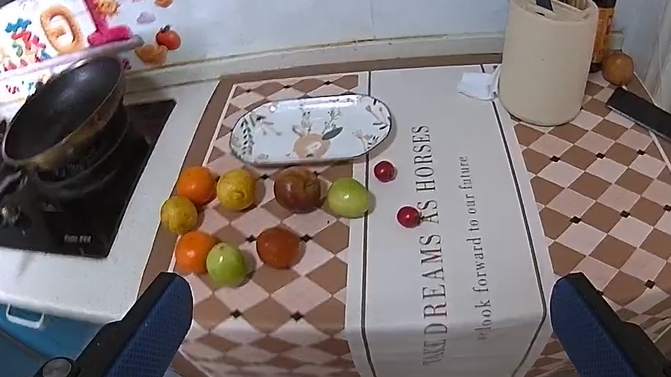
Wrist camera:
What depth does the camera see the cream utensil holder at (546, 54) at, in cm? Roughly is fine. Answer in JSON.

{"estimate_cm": 61}

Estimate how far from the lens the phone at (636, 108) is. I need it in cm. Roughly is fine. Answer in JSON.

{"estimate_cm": 70}

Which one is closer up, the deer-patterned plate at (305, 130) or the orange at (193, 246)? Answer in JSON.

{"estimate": "orange"}

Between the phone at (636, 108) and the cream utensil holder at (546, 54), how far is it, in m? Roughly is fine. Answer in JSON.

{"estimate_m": 0.25}

